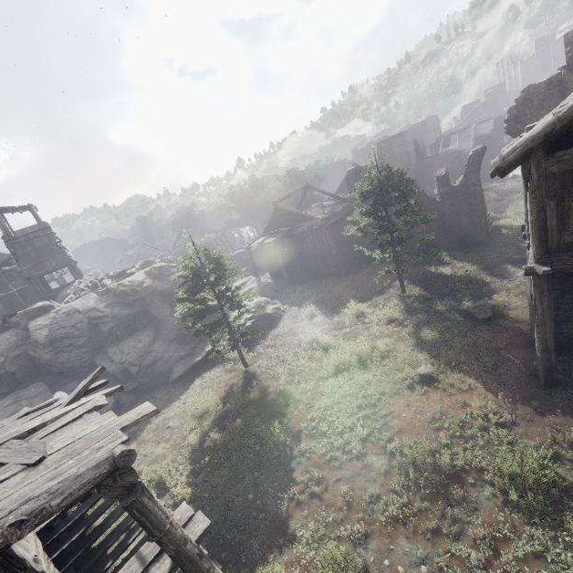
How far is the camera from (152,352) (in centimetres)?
1881

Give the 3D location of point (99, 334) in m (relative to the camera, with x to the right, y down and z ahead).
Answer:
(-12.38, 3.18, 19.42)

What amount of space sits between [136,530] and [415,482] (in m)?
7.76

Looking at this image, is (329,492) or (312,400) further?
(312,400)

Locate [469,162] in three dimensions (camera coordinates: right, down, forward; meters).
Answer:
(13.09, -8.84, 20.82)

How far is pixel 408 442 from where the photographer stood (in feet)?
29.0

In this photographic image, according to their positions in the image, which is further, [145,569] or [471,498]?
[471,498]

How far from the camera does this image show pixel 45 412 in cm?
701

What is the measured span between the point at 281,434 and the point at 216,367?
8334mm

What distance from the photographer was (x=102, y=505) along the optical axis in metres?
8.15

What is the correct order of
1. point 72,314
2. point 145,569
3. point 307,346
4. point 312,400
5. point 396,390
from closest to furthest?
point 145,569 < point 396,390 < point 312,400 < point 307,346 < point 72,314

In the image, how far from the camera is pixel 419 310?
16.5m

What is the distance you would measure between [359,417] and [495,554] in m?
5.14

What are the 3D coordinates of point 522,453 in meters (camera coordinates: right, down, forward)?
(6.51, 4.62, 8.05)

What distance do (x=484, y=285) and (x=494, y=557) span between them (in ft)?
46.3

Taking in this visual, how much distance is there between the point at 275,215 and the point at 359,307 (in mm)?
14449

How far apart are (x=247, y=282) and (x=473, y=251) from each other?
1928 cm

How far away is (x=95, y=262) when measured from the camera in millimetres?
76890

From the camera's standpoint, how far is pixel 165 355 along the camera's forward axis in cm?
1896

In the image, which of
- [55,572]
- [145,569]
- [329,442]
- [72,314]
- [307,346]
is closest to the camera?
[145,569]

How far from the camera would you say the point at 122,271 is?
2191 cm

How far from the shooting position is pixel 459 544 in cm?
672

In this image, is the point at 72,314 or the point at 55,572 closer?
the point at 55,572
